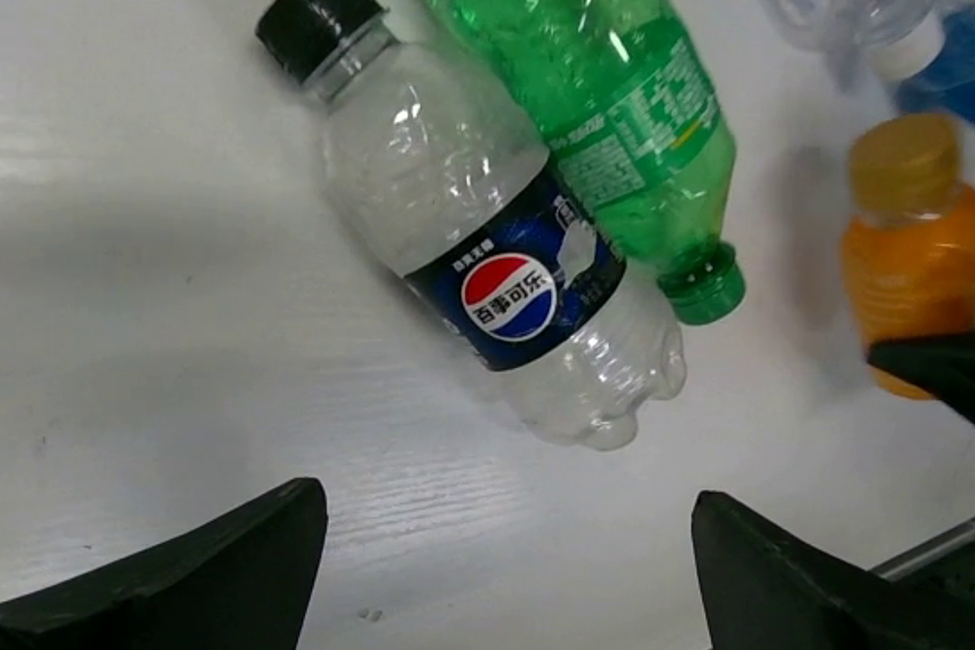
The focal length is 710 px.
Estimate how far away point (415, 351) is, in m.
0.235
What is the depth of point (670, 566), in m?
0.338
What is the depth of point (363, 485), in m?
0.233
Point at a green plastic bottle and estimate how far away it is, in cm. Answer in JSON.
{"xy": [598, 60], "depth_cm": 19.3}
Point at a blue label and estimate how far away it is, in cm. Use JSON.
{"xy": [535, 272], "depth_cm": 18.9}
